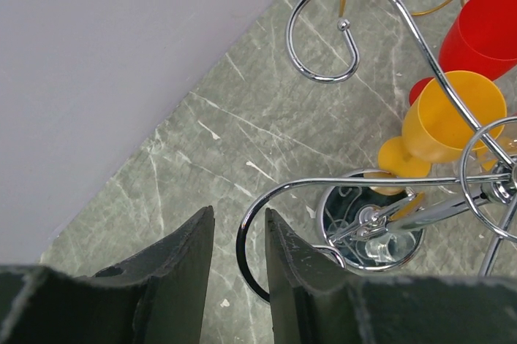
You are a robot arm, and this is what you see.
Question: Gripper needs to go left or right to reach the yellow cup seen at column 427, row 139? Use a full sentence.
Answer: The yellow cup seen at column 427, row 139 lies to the gripper's right.

Question: How far does the TCP still need to travel forward to reach the level of the yellow cup seen at column 427, row 139? Round it. Use a full sentence.
Answer: Along the tool axis, the yellow cup seen at column 427, row 139 sits beyond the tool tip by 14 cm.

